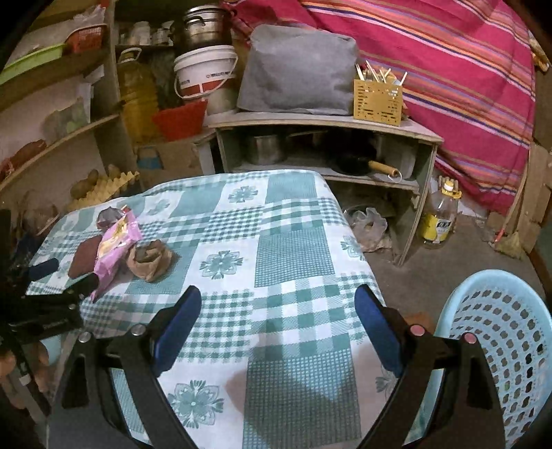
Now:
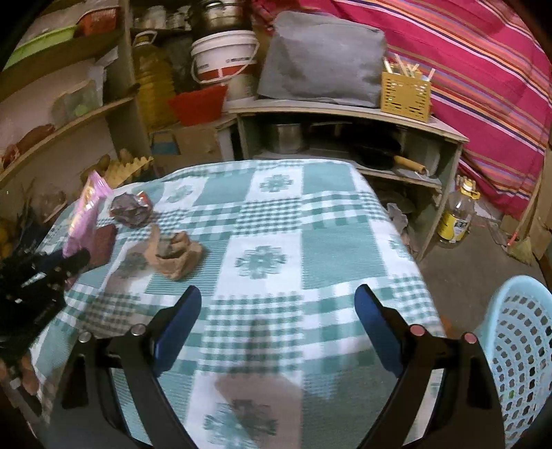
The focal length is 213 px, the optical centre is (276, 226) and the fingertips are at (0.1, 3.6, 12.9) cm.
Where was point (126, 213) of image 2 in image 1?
[112, 226]
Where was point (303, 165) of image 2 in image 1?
[269, 176]
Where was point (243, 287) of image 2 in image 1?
[204, 286]
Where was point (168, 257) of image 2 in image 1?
[143, 261]
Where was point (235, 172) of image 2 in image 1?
[207, 185]
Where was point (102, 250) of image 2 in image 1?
[90, 259]
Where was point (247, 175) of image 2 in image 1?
[218, 188]
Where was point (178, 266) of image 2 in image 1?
[152, 268]
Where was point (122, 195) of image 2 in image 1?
[108, 209]
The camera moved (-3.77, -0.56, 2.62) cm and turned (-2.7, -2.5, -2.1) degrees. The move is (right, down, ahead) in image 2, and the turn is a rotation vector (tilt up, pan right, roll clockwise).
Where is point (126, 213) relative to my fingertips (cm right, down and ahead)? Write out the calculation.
Match in image 1: (112, 226)
Lens distortion: too large to triangulate
Estimated depth ≈ 24.2 cm
Right of the camera ≈ -20.9 cm
Down from the camera ≈ -1.8 cm
From the fingertips = (right, down, depth) - fingertips = (-20.9, -1.8, 24.2) - (0.1, 3.6, 12.9) = (-21.0, -5.4, 11.3) cm
Between the fingers? no
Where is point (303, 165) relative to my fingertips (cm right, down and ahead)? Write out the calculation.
Match in image 1: (269, 176)
Lens distortion: small
Corrected for the turn = (269, 176) rotated by (2.7, 2.5, 2.1) degrees = (280, 165)
Shift in x = 280 - 303 = -23 px
Pixels from centre = 280 - 276 = 4 px
Depth = (focal length × move right - pixels from centre × move ahead) / shift = (213 × (-3.77) - 4 × 2.62) / (-23) = (-803.01 - 10.48) / (-23) = -813.49 / (-23) = 35.4 cm
Right of the camera ≈ 4.5 cm
Down from the camera ≈ -10.5 cm
From the fingertips = (right, down, depth) - fingertips = (4.5, -10.5, 35.4) - (0.1, 3.6, 12.9) = (4.4, -14.1, 22.5) cm
Between the fingers? no
